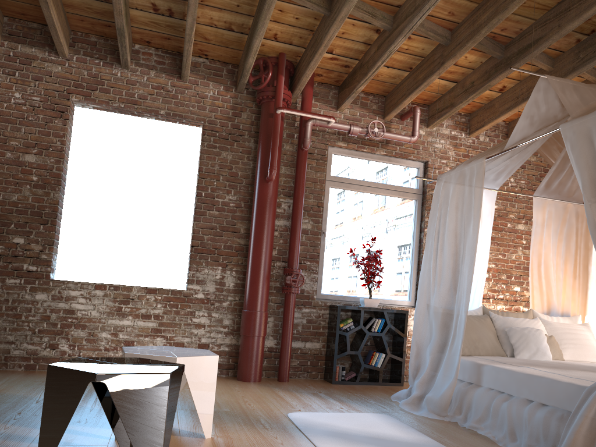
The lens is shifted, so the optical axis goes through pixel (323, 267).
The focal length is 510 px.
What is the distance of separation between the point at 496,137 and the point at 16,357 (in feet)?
19.6

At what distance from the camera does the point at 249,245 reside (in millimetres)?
5377

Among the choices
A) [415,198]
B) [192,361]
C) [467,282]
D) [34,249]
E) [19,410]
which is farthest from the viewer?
[415,198]

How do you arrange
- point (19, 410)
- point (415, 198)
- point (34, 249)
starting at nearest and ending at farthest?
1. point (19, 410)
2. point (34, 249)
3. point (415, 198)

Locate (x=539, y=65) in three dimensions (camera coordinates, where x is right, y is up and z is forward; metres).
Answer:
(2.11, 1.99, 5.05)

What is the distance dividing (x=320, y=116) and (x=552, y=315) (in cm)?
311

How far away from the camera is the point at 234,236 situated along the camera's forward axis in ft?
18.2

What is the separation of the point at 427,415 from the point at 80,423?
2515 millimetres

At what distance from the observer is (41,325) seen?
4942 mm

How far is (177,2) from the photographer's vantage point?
4.58m

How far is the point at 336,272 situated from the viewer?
19.6 ft

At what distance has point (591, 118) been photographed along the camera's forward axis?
3088 mm

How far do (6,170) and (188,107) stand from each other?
6.08 ft

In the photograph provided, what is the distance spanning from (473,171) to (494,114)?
2.16 meters

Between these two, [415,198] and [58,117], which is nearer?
[58,117]

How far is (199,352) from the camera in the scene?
3178mm

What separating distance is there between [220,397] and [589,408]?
2772mm

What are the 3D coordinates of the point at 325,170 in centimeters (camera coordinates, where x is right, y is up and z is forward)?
(1, 111, 588)

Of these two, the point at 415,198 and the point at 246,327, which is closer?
the point at 246,327

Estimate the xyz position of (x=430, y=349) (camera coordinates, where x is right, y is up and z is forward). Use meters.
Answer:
(0.93, -0.71, 4.47)

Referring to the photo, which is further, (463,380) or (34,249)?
(34,249)

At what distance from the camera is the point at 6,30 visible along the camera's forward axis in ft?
16.3

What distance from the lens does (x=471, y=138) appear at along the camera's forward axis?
6492 millimetres
